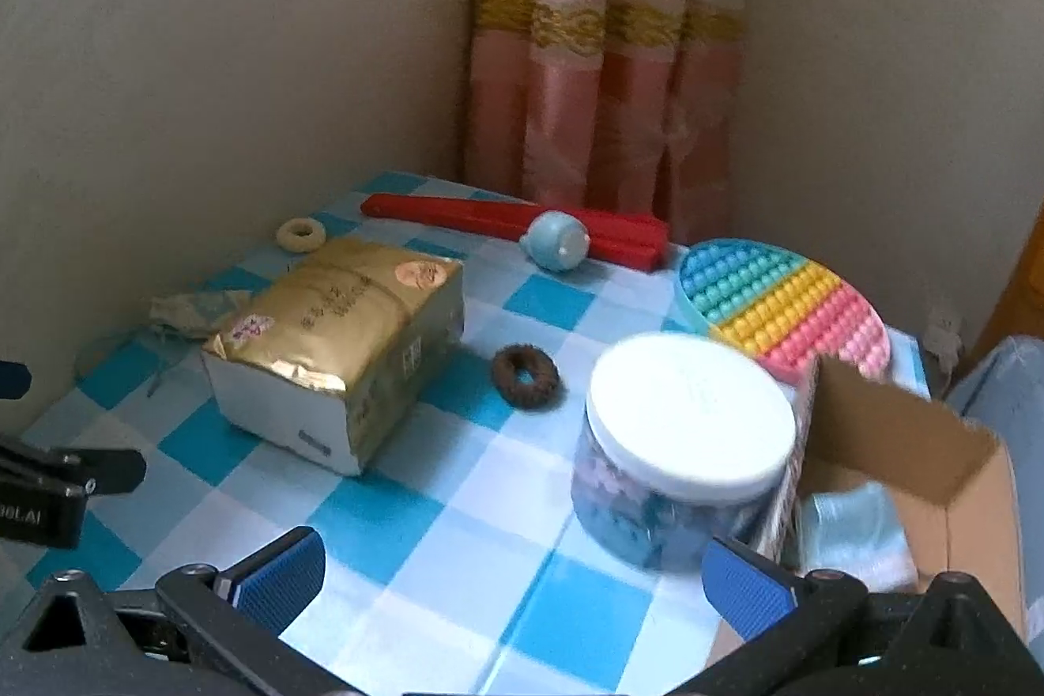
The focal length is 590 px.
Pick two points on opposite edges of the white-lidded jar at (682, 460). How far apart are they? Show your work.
Real span ≈ 11.2 cm
Edge pixels: (663, 567), (706, 338)
Span in pixels = √((706 − 663)² + (567 − 338)²) = 233 px
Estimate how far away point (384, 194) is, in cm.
50.9
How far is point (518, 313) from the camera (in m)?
0.41
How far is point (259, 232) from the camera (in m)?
0.45
